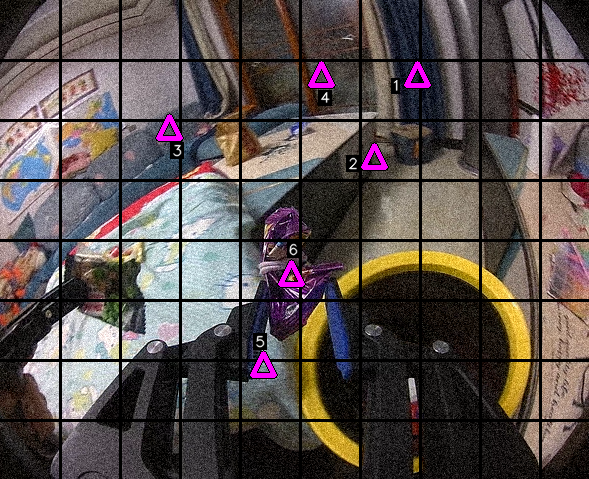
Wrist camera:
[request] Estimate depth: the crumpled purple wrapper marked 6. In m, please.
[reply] 0.12 m
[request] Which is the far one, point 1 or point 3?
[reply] Point 3
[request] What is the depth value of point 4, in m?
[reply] 1.92 m
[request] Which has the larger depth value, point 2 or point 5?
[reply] Point 2
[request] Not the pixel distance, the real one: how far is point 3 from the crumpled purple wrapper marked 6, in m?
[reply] 3.10 m
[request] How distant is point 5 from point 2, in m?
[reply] 1.81 m
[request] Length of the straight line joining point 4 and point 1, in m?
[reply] 1.08 m
